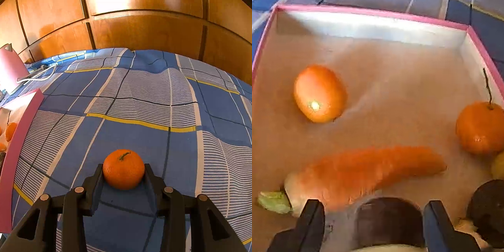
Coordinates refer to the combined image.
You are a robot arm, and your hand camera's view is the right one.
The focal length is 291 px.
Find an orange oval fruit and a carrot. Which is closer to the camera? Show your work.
Orange oval fruit: pixel (321, 93), depth ≈ 17.8 cm
Carrot: pixel (366, 174), depth ≈ 15.2 cm
Comparison: 15.2 < 17.8
Closer to the camera: carrot
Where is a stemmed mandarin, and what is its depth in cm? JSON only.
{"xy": [484, 128], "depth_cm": 18.6}
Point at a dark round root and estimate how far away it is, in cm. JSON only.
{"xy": [500, 219], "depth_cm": 15.3}
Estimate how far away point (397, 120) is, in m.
0.212
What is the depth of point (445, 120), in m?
0.221
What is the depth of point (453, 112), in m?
0.227
